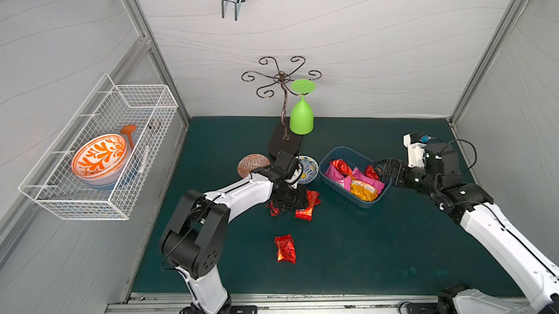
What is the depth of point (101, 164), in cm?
65.0
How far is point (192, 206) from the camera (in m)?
0.496
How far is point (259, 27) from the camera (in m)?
0.941
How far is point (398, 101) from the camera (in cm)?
120.2
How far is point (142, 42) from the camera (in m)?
0.919
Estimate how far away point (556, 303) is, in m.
0.397
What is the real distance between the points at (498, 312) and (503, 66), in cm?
78.5
